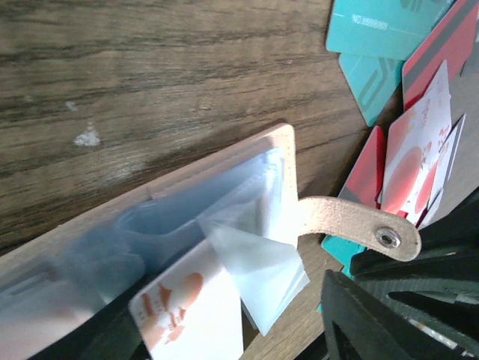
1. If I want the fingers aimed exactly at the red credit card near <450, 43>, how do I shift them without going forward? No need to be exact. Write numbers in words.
Right: twelve centimetres / up: seven centimetres
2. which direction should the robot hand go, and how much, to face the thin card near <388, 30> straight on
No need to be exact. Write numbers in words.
Right: six centimetres / up: eight centimetres
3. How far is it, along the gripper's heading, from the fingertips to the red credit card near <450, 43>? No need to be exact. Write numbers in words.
Twelve centimetres
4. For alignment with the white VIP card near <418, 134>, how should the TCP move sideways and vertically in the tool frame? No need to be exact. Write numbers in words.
Right: eleven centimetres / up: two centimetres
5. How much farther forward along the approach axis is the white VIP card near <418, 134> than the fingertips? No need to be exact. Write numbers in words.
Eleven centimetres
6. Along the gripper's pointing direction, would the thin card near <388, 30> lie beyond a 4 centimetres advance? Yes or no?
Yes
